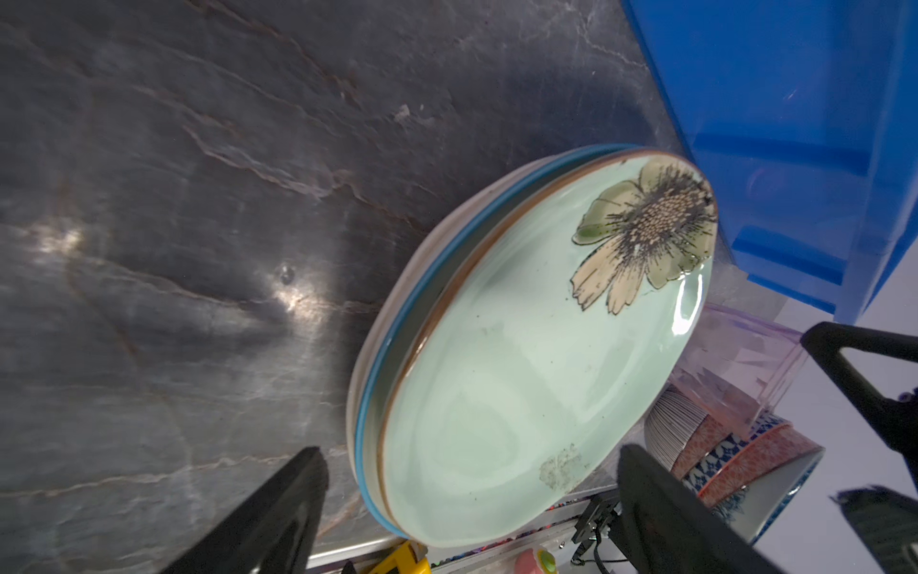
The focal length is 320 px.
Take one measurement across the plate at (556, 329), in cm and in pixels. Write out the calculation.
Physical size ≈ 17.8 cm
Opposite edges: (409, 535), (683, 160)
Apparent size = √((683 - 409)² + (535 - 160)²) = 464 px
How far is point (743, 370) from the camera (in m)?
0.232
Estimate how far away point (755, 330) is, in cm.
24.5
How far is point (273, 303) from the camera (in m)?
0.110
